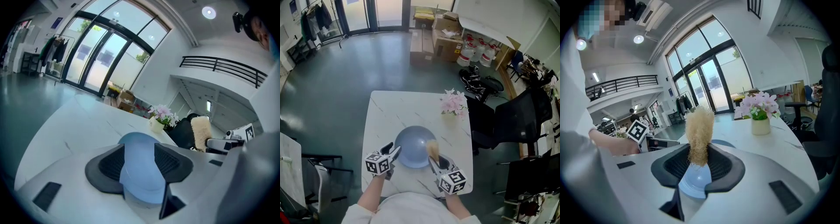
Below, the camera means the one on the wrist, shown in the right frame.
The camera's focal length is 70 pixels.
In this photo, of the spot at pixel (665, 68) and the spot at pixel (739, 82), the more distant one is the spot at pixel (665, 68).
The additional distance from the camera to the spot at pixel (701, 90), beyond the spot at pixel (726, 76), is 0.70m.
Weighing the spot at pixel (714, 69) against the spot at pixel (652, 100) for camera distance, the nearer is the spot at pixel (714, 69).
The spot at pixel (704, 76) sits 2.68m from the camera.
